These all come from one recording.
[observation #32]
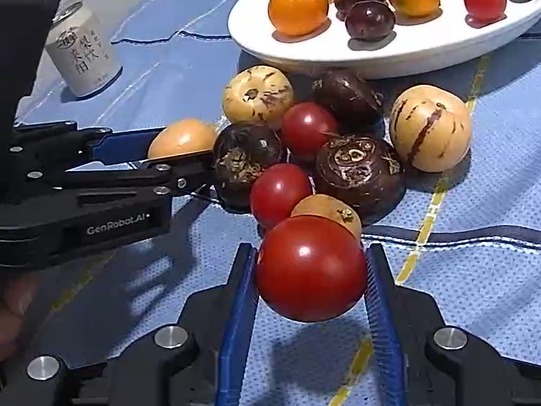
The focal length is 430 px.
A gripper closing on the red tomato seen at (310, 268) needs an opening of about 0.029 meters.
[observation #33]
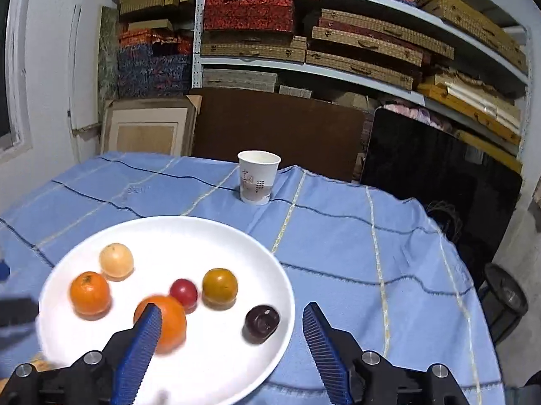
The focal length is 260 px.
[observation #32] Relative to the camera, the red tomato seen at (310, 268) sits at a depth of 0.105 meters.
